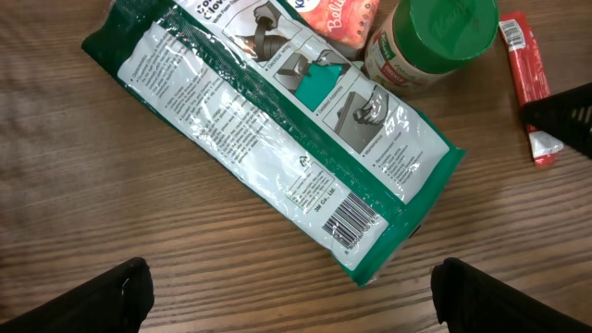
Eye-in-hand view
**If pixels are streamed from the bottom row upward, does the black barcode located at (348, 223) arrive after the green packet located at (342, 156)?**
no

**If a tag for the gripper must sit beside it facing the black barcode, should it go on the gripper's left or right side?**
right

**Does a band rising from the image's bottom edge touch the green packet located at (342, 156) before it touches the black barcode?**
no

